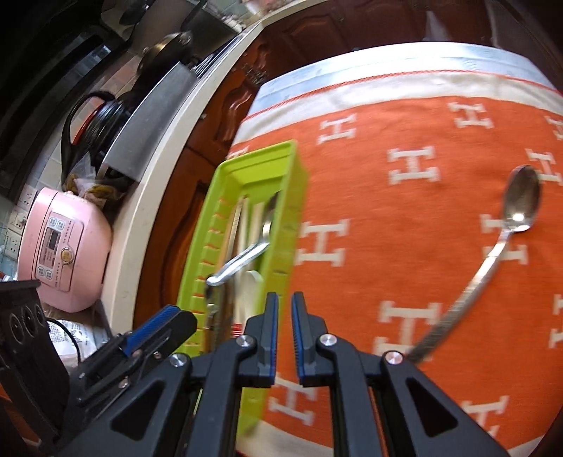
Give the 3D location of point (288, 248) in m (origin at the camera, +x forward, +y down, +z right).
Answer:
(0.197, 0.006, 0.006)

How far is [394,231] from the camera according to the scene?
164 millimetres

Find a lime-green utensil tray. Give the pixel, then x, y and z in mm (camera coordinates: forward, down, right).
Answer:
(288, 239), at (197, -3, 6)

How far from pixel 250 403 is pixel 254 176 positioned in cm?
25.8

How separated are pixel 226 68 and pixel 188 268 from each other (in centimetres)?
54.6

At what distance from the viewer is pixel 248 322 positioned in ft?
0.310

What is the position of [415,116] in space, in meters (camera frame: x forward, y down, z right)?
(0.179, -0.143, 0.151)

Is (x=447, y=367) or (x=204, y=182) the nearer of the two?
(x=447, y=367)

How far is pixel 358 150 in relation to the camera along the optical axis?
20.8 cm

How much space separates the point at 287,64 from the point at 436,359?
1.118 metres

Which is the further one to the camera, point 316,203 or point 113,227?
point 113,227

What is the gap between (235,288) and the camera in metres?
0.220

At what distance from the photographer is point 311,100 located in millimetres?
282

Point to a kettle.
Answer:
[95,130]

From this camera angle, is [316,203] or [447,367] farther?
[316,203]

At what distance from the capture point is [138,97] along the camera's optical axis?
21.55 inches

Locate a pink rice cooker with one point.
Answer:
(59,246)

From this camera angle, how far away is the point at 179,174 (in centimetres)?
36.8

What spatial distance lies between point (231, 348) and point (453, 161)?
228 mm

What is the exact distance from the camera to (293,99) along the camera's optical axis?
12.10 inches
